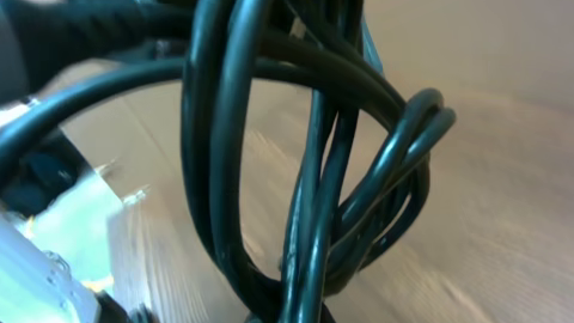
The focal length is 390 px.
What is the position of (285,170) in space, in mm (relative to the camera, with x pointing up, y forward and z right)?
(-19, 808, -3)

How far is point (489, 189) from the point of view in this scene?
22.01 inches

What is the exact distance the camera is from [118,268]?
0.76m

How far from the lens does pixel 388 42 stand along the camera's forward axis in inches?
38.33

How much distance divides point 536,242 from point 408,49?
0.58 m

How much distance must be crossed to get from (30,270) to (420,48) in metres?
0.83

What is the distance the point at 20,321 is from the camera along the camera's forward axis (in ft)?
1.20

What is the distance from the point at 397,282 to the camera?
494mm

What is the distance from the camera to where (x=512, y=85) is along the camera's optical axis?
0.70 m

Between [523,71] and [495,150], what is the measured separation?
16.7cm

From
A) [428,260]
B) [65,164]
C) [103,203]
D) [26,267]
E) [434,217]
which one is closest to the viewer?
[26,267]

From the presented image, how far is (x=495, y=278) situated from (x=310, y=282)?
456mm

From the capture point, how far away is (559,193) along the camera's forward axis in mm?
507

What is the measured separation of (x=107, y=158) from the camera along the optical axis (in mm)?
908

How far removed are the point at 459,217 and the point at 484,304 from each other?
14.3 cm

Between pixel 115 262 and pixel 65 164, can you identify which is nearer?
pixel 115 262

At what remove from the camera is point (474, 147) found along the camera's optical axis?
0.64 metres

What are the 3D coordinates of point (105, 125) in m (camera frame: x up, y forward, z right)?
(0.081, 0.888, -0.405)

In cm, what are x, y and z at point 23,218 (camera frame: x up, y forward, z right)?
(-45.2, 311.5, -208.1)

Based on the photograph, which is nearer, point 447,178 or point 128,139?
point 447,178

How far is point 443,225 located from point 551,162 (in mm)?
193

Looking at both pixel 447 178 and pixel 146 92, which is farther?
pixel 146 92

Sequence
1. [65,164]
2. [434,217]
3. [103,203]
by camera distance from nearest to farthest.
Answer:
[434,217]
[103,203]
[65,164]
